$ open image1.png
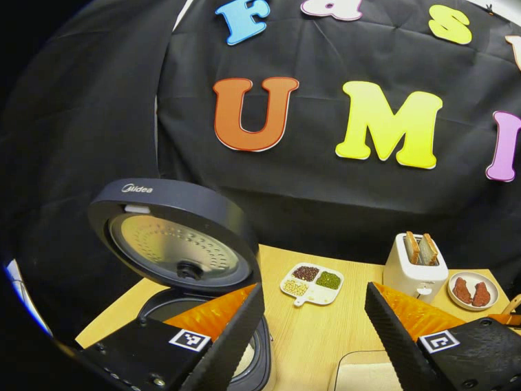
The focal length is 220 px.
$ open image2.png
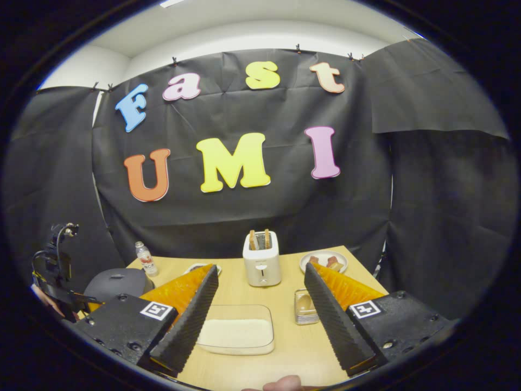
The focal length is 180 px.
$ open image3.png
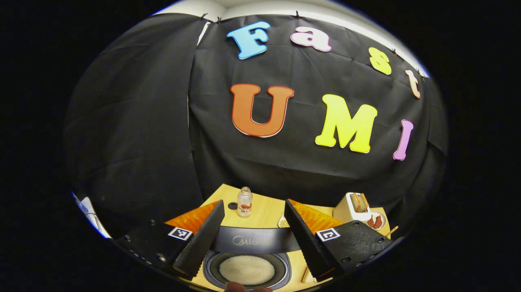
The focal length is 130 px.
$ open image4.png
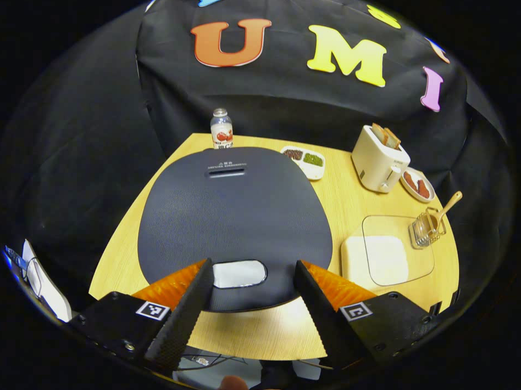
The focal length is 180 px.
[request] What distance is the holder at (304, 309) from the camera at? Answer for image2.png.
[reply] Around 37.0 cm.
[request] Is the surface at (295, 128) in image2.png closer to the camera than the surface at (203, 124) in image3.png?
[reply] No.
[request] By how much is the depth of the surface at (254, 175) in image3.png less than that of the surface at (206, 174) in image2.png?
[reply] 18.3 cm.
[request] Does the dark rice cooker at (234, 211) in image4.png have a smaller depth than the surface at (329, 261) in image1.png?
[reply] Yes.
